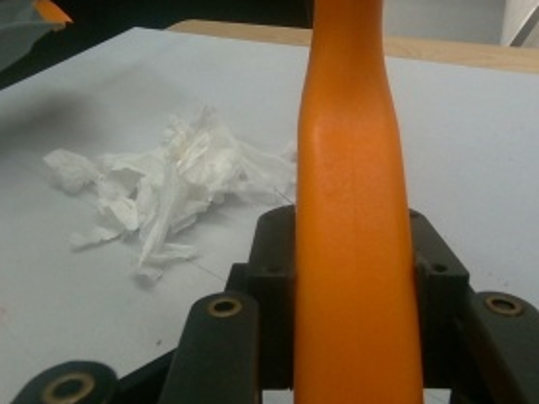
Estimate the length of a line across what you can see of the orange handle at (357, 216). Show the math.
True span: about 2.1 cm
Edges: (298, 216), (406, 216)
Span in pixels = 406 - 298 = 108 px
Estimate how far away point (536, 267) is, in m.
0.213
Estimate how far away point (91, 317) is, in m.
0.236
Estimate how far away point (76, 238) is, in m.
0.291
